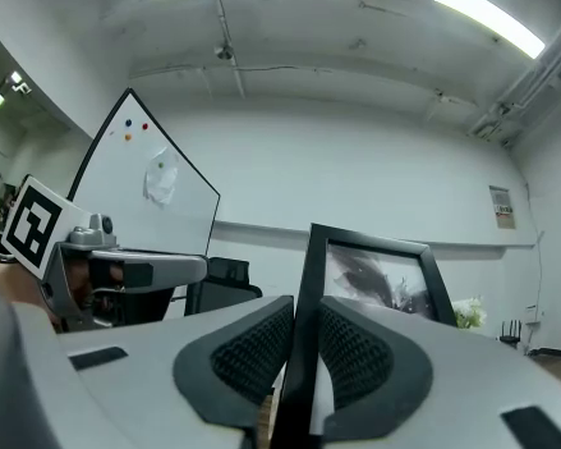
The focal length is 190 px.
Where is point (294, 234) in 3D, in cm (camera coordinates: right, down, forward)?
(11.3, 8.5, 157.8)

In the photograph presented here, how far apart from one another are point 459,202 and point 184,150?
8.482 ft

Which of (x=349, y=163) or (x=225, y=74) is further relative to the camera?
(x=225, y=74)

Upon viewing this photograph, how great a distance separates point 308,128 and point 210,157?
901 millimetres

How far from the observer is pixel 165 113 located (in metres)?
1.780

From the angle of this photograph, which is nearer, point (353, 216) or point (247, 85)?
point (353, 216)

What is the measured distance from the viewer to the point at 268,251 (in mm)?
1573

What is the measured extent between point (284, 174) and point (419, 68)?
172.7 centimetres

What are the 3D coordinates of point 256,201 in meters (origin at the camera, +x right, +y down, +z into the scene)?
(-0.188, -0.174, 1.480)

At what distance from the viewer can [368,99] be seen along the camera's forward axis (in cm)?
164.1

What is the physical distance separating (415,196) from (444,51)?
147.6 cm

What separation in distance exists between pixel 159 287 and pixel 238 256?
1.474 m

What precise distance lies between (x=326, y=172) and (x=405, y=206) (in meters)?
0.719

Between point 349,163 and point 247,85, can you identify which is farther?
point 247,85

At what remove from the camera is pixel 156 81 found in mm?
1837

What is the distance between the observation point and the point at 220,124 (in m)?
1.666

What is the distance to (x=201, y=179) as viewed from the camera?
1.271 m

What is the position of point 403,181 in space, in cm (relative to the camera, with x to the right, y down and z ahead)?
(103.5, -36.1, 140.5)

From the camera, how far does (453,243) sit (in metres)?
1.268

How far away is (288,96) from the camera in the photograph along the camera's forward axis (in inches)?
68.77

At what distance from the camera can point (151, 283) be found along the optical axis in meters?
0.148
